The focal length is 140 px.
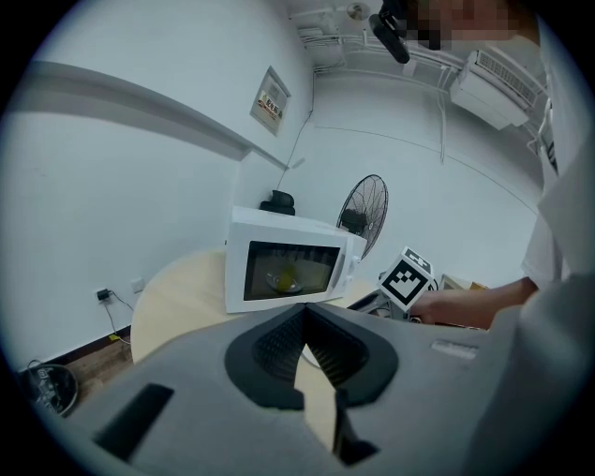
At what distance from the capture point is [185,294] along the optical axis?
1.129ft

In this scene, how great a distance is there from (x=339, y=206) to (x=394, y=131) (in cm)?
117.3

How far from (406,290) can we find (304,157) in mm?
1850

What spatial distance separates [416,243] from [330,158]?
4.685ft

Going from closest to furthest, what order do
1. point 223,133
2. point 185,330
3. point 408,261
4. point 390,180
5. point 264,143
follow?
point 408,261
point 185,330
point 223,133
point 264,143
point 390,180

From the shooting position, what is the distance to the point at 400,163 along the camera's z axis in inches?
50.31

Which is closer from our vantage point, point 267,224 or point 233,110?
point 267,224

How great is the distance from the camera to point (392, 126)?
1.228 metres

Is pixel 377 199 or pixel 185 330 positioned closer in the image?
pixel 185 330

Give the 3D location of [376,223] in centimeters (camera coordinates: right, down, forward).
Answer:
(66.3, -12.2, 109.6)

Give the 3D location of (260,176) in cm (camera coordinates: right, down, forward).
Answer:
(-37.8, -63.1, 136.6)

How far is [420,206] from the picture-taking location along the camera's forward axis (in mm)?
1265

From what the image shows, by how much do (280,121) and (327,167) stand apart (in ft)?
2.442

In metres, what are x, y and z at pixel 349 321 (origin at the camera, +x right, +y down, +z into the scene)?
(0.031, 0.051, 0.075)

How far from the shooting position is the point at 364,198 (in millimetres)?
1045

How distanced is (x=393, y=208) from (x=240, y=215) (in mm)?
1616

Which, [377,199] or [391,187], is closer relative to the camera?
[377,199]

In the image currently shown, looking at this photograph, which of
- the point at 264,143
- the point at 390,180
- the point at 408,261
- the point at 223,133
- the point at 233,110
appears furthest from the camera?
the point at 390,180

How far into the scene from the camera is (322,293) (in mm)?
462

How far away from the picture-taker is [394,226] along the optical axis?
4.612 feet

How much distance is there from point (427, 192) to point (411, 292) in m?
1.768

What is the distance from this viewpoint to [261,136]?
1.093 metres

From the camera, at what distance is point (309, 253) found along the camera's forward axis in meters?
0.383
